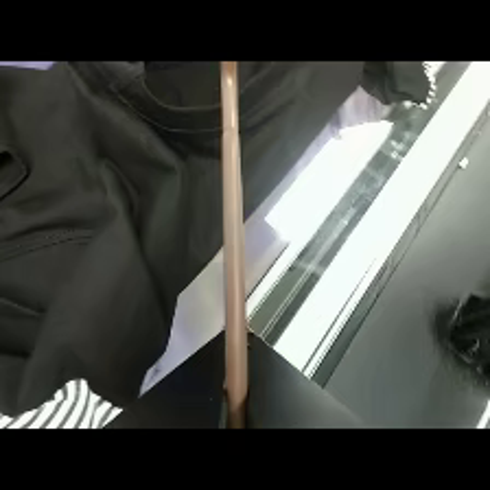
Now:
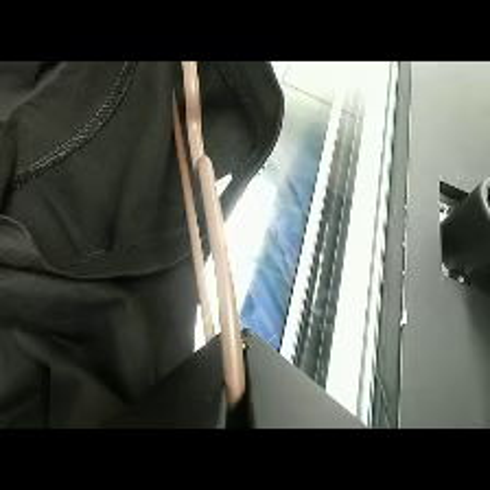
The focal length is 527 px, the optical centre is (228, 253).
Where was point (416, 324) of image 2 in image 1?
[466, 169]
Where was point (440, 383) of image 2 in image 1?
[465, 212]
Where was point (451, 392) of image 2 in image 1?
[472, 221]
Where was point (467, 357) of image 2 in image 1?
out of view
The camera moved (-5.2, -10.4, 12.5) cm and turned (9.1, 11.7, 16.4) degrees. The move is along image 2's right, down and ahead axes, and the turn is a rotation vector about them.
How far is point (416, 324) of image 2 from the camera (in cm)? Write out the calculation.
In image 1: (466, 169)
Lens distortion: small
Corrected for the turn = (466, 169) rotated by (-9.1, -11.7, -16.4) degrees = (325, 211)
Disparity in y = 211 - 324 = -113 px
Pixels from centre = 211 - 253 = -42 px
Depth = (focal length * move down - pixels from centre * move ahead) / disparity = (527 * (-10.4) - (-42) * 12.5) / (-113) = (-5480.8 - (-525)) / (-113) = -4955.8 / (-113) = 43.9 cm
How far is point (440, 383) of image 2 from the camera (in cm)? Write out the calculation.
In image 1: (465, 212)
Lens distortion: small
Corrected for the turn = (465, 212) rotated by (-9.1, -11.7, -16.4) degrees = (337, 249)
Disparity in y = 249 - 383 = -134 px
Pixels from centre = 249 - 253 = -4 px
Depth = (focal length * move down - pixels from centre * move ahead) / disparity = (527 * (-10.4) - (-4) * 12.5) / (-134) = (-5480.8 - (-50)) / (-134) = -5430.8 / (-134) = 40.5 cm
